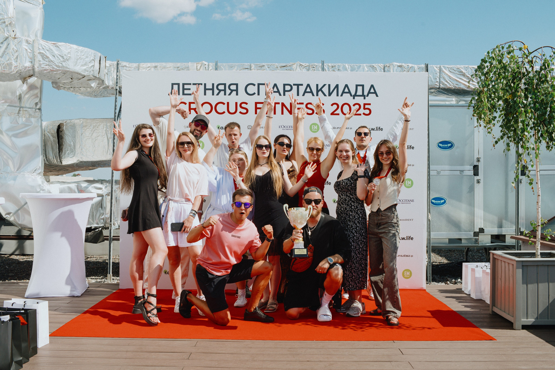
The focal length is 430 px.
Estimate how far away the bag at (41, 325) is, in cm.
323.0
